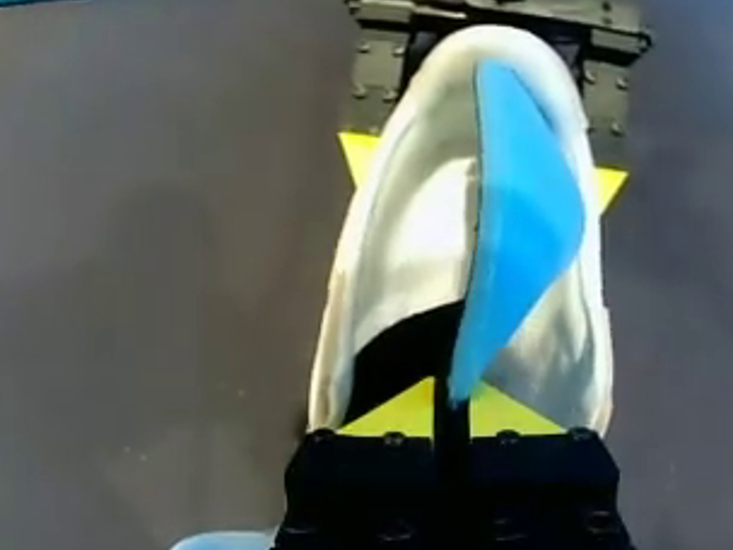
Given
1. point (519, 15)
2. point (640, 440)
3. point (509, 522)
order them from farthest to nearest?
point (640, 440) > point (519, 15) > point (509, 522)

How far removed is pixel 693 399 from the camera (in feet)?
0.689

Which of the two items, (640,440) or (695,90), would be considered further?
(695,90)

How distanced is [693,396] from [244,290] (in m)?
0.227

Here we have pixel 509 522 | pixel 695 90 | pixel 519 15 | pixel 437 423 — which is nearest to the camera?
pixel 509 522

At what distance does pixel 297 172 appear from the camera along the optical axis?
0.258m

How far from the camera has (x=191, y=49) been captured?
28.5 centimetres

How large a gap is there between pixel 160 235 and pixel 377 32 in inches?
6.09

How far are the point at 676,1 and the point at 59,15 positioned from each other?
460 millimetres

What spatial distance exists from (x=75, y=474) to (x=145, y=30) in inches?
10.93

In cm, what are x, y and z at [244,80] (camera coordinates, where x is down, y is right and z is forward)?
(-10.8, -7.3, 27.4)

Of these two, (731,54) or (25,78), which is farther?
(25,78)

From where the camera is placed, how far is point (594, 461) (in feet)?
0.266

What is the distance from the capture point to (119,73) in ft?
0.946

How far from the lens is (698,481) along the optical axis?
0.201 meters

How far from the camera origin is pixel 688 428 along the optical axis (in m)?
0.207

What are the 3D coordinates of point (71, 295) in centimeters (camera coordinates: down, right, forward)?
(1.9, -17.1, 25.9)

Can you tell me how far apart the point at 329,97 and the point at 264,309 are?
4.65 inches

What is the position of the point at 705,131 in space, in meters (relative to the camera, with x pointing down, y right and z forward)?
(-0.077, 0.193, 0.236)

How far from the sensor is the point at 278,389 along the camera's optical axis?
0.237 meters

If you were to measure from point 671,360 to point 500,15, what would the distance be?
181mm

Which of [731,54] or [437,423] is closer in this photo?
[437,423]

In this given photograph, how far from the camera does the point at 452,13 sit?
0.187 m
